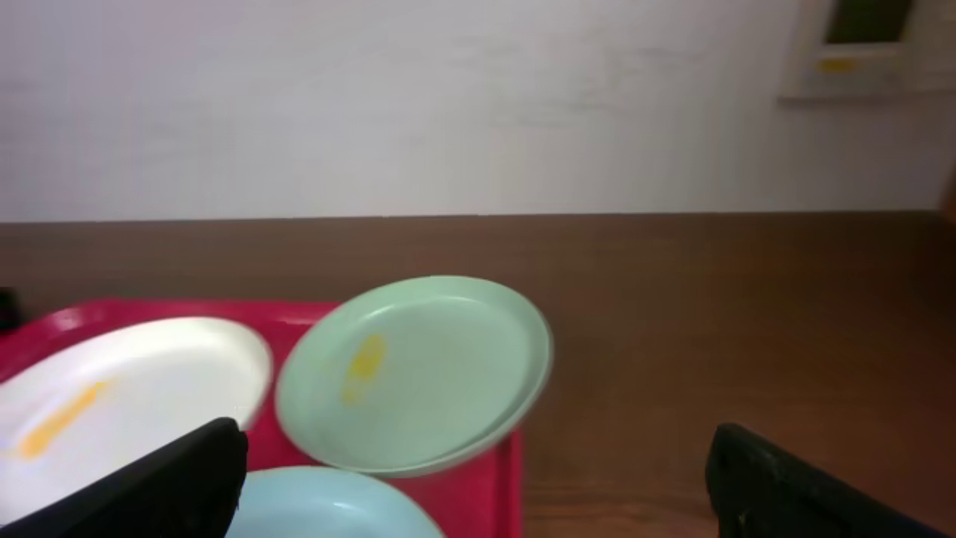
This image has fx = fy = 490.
[request] For the TCP to reach the blue plate @ column 300, row 501, what translation is needed in the TCP frame?
[reply] 9.4 centimeters left, 15.3 centimeters down and 11.3 centimeters forward, relative to the hand.
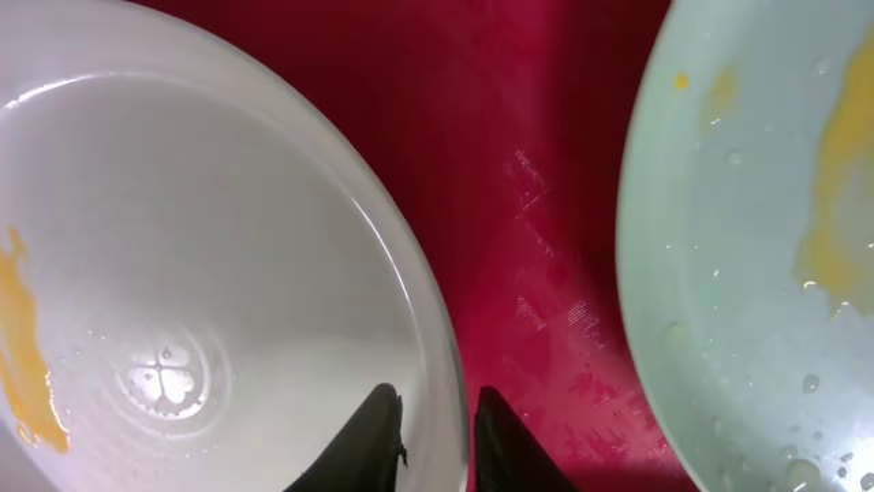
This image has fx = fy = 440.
[request] For the TCP to reach the white plate @ column 226, row 268, what translation is needed in the TCP frame?
[reply] 5.2 centimeters left, 1.9 centimeters up and 2.7 centimeters forward, relative to the hand.
